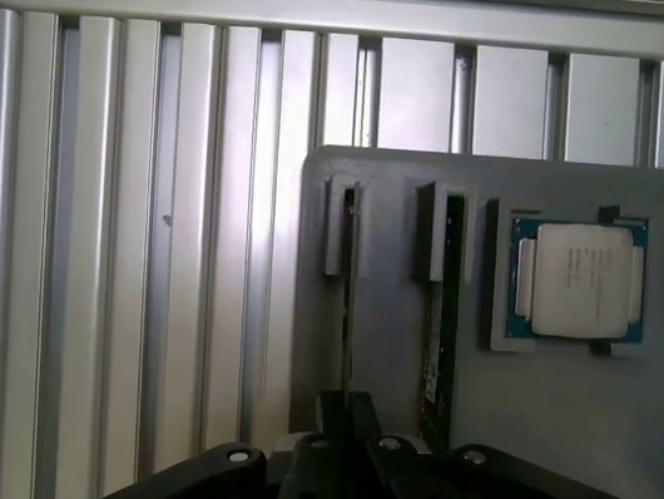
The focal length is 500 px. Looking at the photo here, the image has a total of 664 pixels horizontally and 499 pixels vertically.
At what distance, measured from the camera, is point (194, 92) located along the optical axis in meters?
0.196

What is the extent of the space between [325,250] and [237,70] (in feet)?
0.271

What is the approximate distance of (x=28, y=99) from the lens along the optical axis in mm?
189

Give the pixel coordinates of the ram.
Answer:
(347, 288)

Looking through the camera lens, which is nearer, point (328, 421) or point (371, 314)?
point (328, 421)

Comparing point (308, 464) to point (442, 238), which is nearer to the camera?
point (308, 464)

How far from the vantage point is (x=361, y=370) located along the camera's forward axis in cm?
19.2

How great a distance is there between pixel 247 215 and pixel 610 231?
0.456 ft

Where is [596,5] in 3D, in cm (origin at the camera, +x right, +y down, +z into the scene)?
(11.3, -10.4, 21.5)

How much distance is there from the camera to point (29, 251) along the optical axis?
188 mm

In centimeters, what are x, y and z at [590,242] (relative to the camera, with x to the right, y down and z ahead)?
(9.6, -0.2, 18.8)

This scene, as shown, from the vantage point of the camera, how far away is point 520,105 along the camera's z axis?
0.208m

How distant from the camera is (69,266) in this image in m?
0.190

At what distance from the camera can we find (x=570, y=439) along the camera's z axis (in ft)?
0.661

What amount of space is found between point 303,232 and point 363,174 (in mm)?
32

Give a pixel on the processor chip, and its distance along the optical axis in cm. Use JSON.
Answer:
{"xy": [579, 280], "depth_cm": 18.7}

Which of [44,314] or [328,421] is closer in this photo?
[328,421]

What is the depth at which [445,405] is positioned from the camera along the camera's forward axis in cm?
17.2

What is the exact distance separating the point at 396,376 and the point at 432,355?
19 mm

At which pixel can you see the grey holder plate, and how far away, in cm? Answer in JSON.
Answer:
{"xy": [395, 350], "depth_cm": 19.4}
